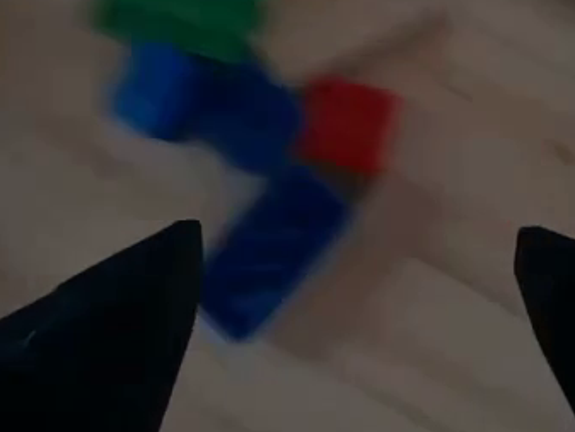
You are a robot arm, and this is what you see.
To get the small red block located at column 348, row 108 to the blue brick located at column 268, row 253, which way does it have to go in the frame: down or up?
Down.
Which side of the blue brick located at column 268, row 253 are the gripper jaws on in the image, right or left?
Right.
